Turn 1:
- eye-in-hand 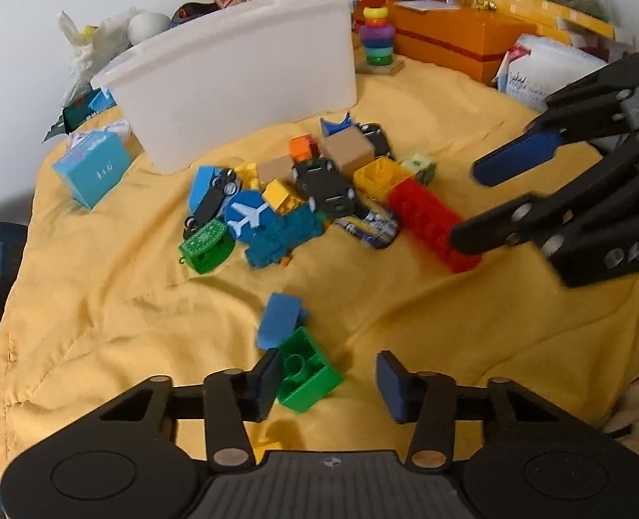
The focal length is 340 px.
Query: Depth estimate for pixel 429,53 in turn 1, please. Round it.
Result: roughly 42 centimetres
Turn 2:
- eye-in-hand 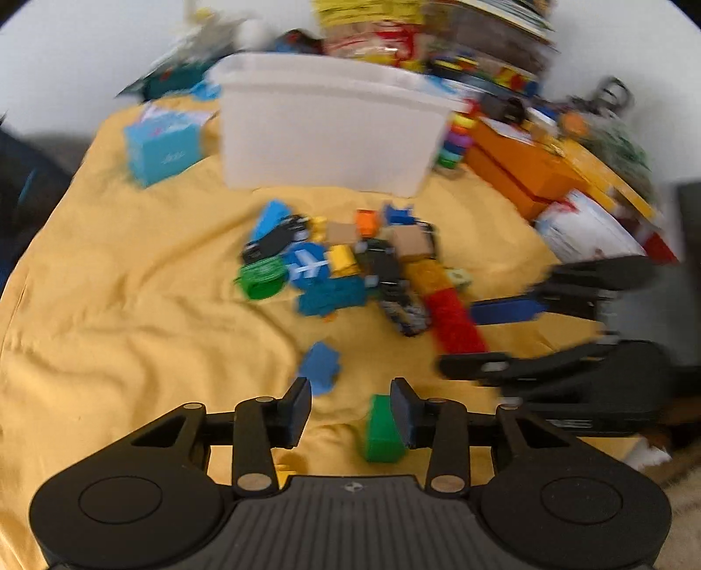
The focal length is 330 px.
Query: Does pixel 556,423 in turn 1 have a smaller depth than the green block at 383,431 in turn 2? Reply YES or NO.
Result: YES
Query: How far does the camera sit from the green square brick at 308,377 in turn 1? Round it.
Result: roughly 15 centimetres
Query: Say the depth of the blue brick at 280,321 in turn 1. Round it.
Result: roughly 19 centimetres
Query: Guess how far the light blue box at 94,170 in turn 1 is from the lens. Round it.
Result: roughly 33 centimetres
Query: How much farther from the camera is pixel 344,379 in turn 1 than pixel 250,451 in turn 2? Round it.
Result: 10 centimetres
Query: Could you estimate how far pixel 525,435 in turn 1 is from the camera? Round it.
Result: roughly 6 centimetres
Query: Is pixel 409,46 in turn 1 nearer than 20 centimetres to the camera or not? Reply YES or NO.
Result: NO
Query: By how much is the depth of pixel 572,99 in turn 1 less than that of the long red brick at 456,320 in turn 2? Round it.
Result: 13 centimetres
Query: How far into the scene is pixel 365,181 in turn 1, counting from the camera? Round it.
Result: roughly 24 centimetres
